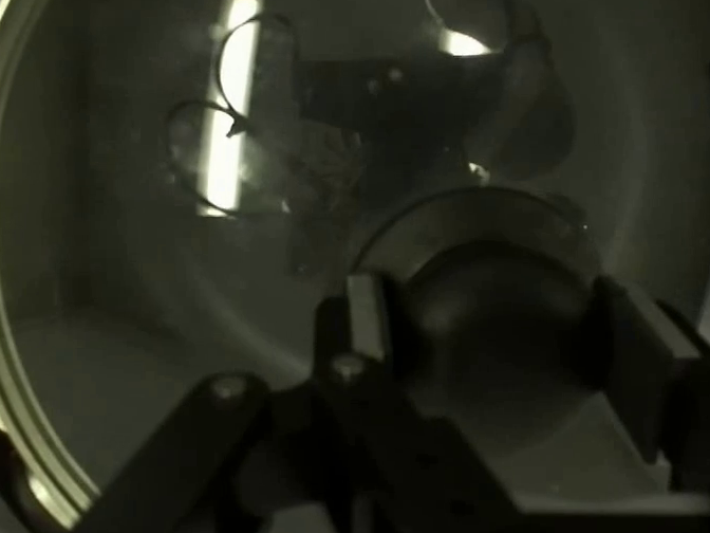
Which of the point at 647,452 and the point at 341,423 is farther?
the point at 647,452

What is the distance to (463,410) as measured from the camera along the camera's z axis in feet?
0.52

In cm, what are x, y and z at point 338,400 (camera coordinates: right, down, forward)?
(-0.3, 2.0, 11.8)

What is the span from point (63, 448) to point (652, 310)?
0.501 ft

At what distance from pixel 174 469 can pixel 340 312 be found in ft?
0.19

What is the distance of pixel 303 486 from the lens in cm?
11.8

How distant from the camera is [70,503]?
0.21 m

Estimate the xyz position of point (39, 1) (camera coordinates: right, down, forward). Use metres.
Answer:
(-0.075, -0.063, 0.181)

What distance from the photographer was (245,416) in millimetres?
111

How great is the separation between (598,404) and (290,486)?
0.262ft

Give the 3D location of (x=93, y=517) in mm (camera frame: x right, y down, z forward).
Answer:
(-31, 30, 92)

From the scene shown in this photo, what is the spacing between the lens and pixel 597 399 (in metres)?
0.17

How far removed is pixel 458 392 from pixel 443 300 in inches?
0.75

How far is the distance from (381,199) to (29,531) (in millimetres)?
162

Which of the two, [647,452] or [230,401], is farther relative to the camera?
[647,452]

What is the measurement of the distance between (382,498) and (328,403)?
0.02m

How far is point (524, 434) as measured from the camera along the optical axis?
0.524 feet

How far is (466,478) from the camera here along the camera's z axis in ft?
0.31

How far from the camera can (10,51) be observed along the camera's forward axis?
0.600 ft

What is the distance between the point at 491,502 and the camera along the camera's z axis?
0.09 metres
